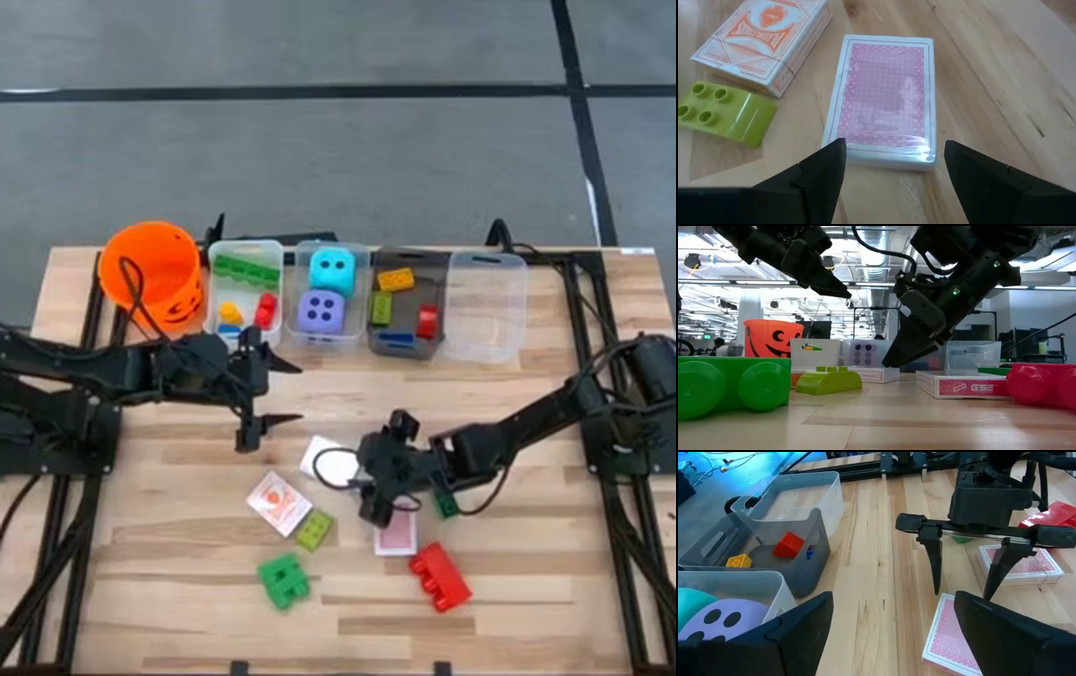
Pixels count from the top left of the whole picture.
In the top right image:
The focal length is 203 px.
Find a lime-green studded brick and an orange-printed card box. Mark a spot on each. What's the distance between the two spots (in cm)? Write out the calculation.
Lime-green studded brick: at (723, 112), depth: about 12.6 cm
Orange-printed card box: at (765, 38), depth: about 15.2 cm
Difference across the image: about 5.7 cm
Depth difference = 15.2 - 12.6 = 2.6 cm
Distance = sqrt(difference across the image^2 + depth difference^2) = sqrt(5.7^2 + 2.6^2) = 6.3 cm
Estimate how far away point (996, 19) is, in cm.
18.0
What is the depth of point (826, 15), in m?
0.173
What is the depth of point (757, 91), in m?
0.153
